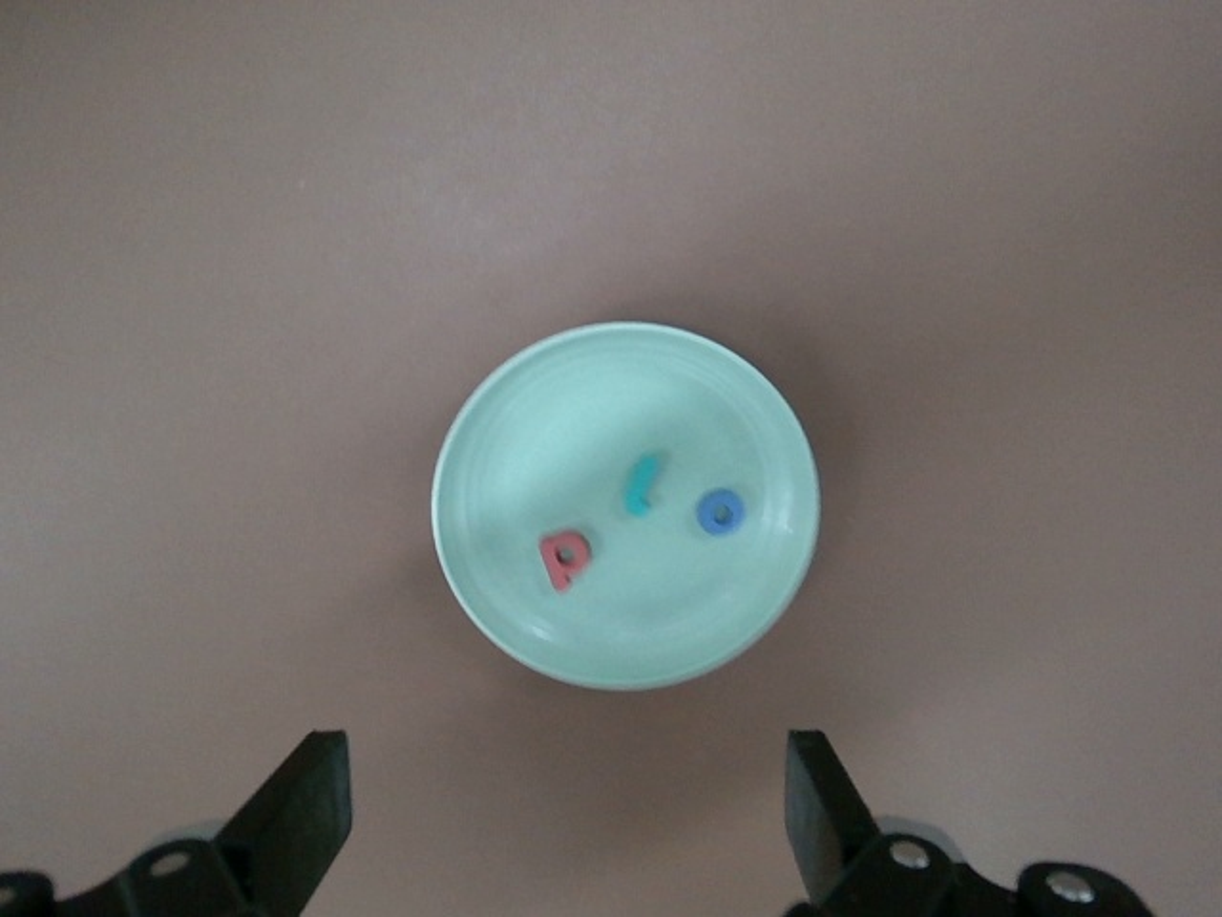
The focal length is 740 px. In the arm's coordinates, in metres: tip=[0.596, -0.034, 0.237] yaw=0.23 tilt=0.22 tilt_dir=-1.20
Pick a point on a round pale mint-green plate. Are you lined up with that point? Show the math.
Round pale mint-green plate: at (545, 447)
Spot straight below the gripper: (581, 450)
Gap right in the picture ≈ -0.019 m
Gap up in the picture ≈ 0.002 m
Picture right, in the arm's axes = (cos(yaw), sin(yaw)) = (cos(0.23), sin(0.23)) = (0.974, 0.228)
Picture up, in the arm's axes = (-sin(yaw), cos(yaw)) = (-0.228, 0.974)
Move = gap right × picture right + gap up × picture up = -0.019 × (0.974, 0.228) + 0.002 × (-0.228, 0.974) = (-0.019, -0.002) m
Goal = tip + move = (0.596, -0.034) + (-0.019, -0.002) = (0.577, -0.036) m
Length of the move = √((-0.019)² + (-0.002)²) = 0.019 m
Lined up (within 0.02 m)? 0.019 < 0.02, so yes
